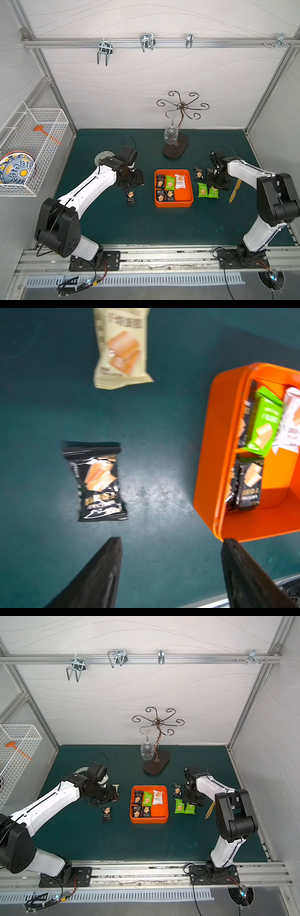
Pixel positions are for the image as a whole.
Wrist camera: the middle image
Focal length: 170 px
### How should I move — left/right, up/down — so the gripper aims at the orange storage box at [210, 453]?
0.043 metres right / 0.002 metres up

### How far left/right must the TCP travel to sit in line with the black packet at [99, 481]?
0.074 metres left

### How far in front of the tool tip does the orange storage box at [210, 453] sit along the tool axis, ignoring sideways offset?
approximately 0.110 metres

